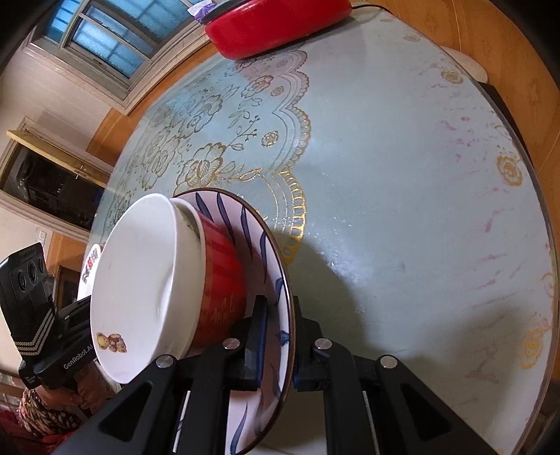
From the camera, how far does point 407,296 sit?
0.10 metres

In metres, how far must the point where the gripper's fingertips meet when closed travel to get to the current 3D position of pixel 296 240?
0.05

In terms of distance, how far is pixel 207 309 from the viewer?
9.1cm

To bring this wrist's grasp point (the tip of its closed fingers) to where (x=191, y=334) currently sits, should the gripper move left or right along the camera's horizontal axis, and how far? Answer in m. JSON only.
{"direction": "left", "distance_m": 0.038}

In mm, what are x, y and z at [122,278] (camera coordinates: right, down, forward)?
(-117, 26, 134)

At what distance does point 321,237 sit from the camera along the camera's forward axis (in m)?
0.14

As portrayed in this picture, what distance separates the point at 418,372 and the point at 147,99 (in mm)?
2002

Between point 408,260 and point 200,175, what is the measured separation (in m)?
0.23

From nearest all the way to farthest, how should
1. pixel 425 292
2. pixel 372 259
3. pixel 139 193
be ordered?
pixel 425 292, pixel 372 259, pixel 139 193

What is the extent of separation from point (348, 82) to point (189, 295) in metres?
0.24

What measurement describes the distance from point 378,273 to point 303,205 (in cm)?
7.3

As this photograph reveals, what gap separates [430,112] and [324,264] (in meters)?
0.16

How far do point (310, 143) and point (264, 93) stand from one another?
0.14 meters

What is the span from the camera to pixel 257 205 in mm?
179

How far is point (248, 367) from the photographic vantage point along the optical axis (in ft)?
0.22

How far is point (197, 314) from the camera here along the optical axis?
0.09 m

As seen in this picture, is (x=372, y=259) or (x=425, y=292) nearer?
(x=425, y=292)

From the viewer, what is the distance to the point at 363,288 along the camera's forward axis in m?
0.12

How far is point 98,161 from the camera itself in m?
1.86

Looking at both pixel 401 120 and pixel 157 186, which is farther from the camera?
pixel 157 186

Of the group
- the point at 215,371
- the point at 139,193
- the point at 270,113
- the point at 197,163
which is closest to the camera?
the point at 215,371

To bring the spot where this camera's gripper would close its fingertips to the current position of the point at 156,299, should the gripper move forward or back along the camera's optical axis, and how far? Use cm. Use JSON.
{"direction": "forward", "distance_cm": 2.0}

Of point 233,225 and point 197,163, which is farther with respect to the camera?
point 197,163

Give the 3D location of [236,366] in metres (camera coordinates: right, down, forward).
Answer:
(-0.014, 0.044, 0.068)

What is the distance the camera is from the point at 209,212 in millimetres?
138

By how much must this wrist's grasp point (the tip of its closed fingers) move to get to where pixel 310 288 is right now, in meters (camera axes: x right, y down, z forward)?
(0.022, -0.008, 0.007)

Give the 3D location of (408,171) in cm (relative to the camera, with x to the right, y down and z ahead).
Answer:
(9.2, -5.1, 12.2)
